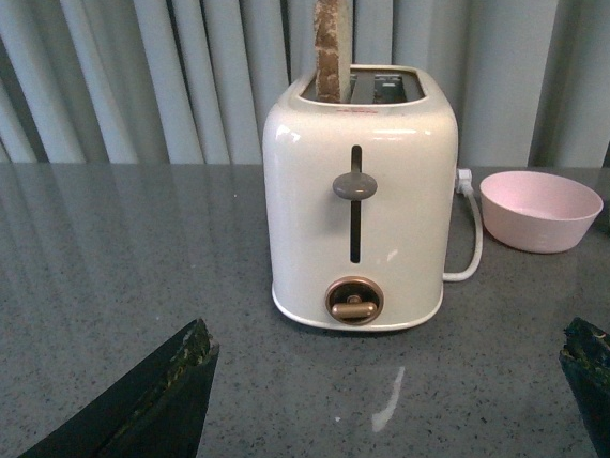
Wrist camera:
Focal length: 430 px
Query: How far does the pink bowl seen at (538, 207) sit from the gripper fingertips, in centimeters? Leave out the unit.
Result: 44.0
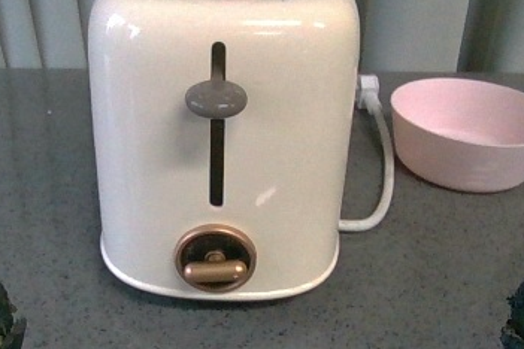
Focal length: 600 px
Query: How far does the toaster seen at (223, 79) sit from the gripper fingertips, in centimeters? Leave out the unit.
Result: 15.2
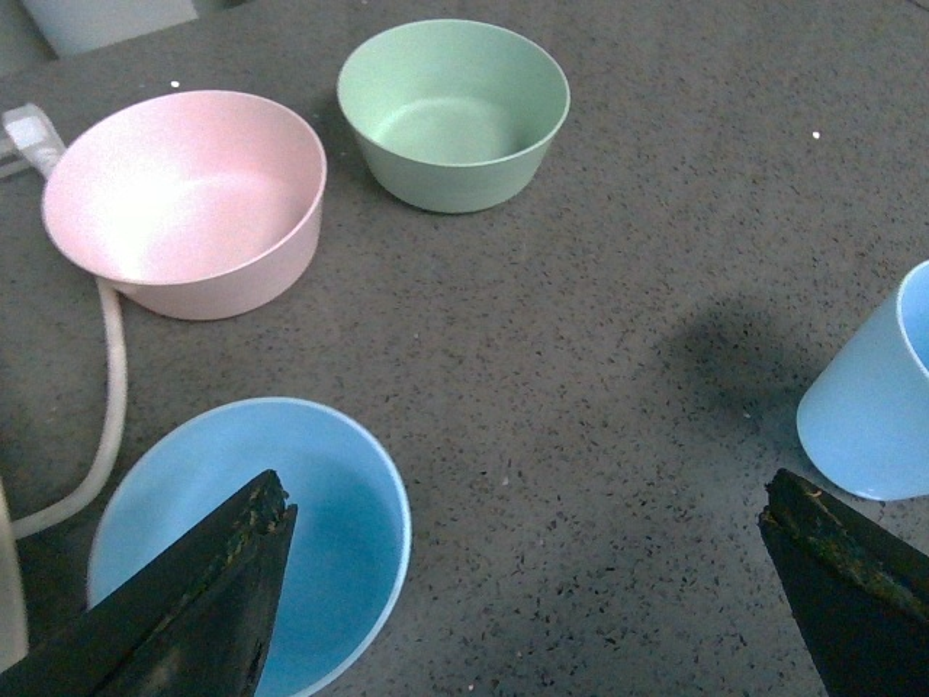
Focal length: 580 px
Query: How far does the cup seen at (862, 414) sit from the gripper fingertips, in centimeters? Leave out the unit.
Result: 16.7
